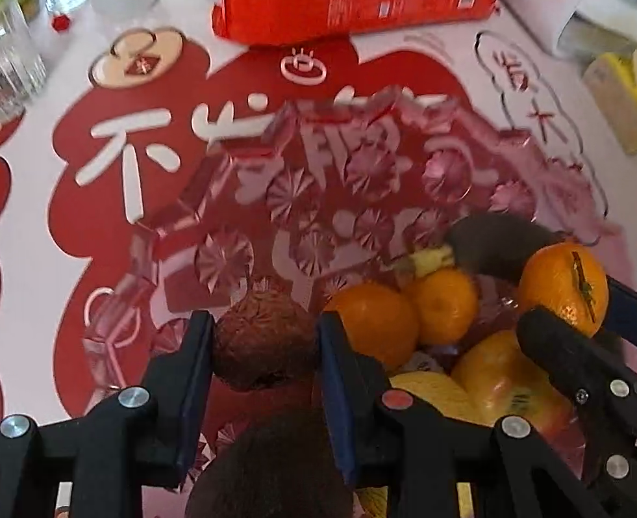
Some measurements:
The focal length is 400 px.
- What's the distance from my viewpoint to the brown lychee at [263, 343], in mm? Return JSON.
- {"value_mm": 104}
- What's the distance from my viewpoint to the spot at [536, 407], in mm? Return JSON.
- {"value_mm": 151}
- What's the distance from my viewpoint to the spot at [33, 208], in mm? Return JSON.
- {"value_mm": 198}
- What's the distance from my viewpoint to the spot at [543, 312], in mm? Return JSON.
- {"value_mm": 121}
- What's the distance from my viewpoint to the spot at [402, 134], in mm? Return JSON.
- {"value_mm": 188}
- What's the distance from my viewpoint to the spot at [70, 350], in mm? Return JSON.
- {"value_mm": 178}
